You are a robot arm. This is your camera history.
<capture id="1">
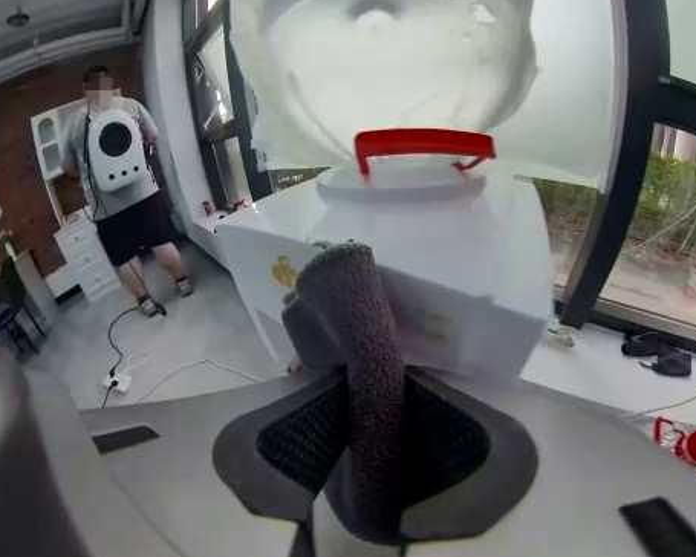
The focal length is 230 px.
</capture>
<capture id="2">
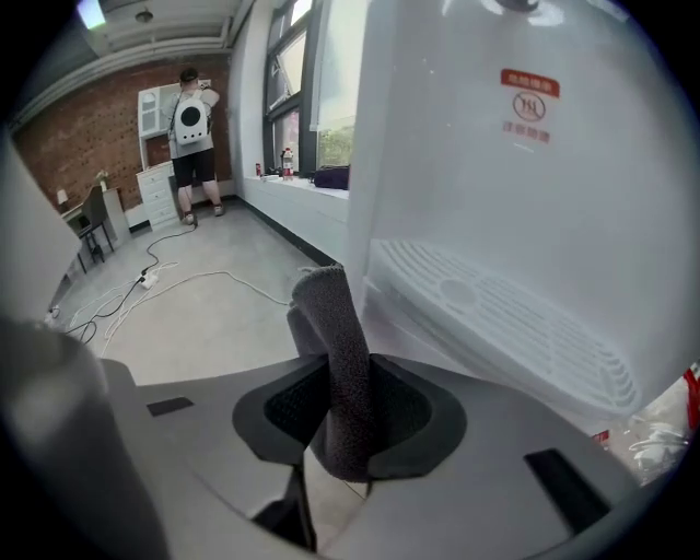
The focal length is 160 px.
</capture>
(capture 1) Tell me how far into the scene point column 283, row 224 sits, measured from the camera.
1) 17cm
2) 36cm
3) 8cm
1) 17cm
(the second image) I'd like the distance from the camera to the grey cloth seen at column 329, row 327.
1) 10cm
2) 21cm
1) 10cm
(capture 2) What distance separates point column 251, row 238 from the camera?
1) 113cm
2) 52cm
1) 113cm
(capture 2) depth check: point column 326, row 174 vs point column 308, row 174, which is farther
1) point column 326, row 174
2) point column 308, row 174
2) point column 308, row 174
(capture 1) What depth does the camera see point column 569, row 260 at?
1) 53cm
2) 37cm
1) 53cm
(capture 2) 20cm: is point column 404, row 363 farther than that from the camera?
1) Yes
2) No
2) No
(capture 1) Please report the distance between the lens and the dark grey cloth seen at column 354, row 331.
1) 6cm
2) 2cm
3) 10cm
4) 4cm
3) 10cm
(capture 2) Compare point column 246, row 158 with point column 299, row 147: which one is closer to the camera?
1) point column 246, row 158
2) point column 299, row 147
2) point column 299, row 147
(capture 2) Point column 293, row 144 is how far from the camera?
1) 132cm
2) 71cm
1) 132cm
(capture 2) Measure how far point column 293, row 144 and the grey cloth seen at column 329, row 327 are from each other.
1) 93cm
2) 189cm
2) 189cm
